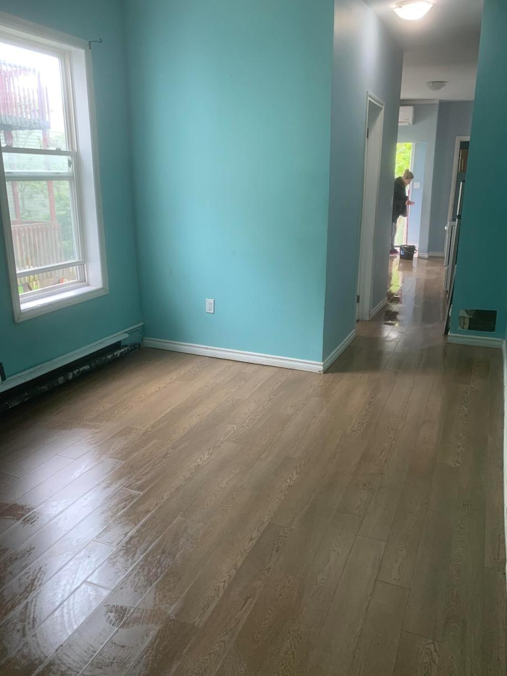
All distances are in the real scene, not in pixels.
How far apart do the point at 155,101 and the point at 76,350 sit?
6.24ft

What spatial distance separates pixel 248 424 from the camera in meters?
3.26

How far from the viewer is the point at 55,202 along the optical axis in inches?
149

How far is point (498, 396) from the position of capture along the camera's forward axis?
3692 mm

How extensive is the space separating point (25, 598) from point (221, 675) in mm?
755

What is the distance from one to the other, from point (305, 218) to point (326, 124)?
0.61 metres

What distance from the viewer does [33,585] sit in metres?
1.98

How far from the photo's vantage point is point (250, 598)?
76.3 inches

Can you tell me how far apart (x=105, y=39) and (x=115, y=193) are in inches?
40.9

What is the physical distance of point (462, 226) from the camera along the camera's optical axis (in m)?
4.57

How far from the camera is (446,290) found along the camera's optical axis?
685cm

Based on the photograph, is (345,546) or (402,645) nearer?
(402,645)

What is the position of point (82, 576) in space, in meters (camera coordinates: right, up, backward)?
(-0.62, -0.87, -2.03)

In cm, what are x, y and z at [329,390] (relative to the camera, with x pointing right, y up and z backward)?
(51, -35, -378)

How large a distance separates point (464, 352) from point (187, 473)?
280cm

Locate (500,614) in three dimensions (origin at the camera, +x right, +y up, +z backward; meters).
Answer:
(0.82, -0.92, -1.86)

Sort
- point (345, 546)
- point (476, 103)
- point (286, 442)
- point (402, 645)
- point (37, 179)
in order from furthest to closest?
point (476, 103), point (37, 179), point (286, 442), point (345, 546), point (402, 645)

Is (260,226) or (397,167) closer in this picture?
(260,226)

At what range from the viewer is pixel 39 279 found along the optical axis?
3.73m

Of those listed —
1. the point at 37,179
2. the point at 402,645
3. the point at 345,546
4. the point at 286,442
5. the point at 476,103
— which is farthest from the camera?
the point at 476,103

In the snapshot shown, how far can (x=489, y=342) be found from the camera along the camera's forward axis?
15.5 ft

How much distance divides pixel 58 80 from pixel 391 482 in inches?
128
